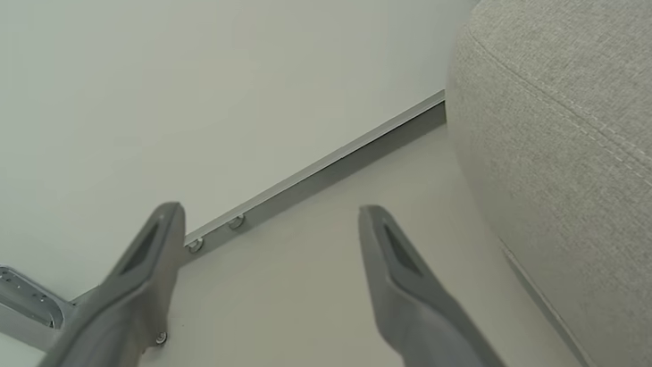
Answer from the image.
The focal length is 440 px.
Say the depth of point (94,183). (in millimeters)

roughly 679 mm

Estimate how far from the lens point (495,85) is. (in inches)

roughly 13 in

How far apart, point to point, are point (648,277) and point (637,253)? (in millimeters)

roughly 12 mm

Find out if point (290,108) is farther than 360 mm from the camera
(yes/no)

yes

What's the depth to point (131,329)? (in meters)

roughly 0.08 m

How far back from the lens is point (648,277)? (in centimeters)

roughly 22 cm

